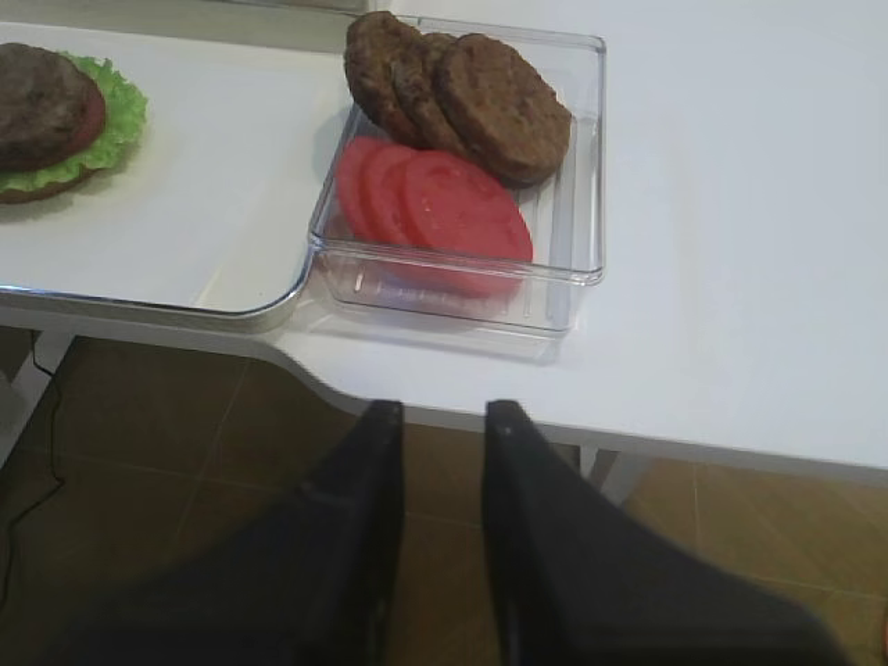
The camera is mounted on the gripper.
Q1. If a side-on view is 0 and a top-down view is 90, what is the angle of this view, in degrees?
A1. approx. 55 deg

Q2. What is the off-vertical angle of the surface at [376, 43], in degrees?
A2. approx. 51 deg

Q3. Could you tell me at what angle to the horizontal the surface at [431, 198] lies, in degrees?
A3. approx. 35 deg

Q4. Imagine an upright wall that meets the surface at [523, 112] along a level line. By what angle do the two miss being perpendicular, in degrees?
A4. approx. 30 deg

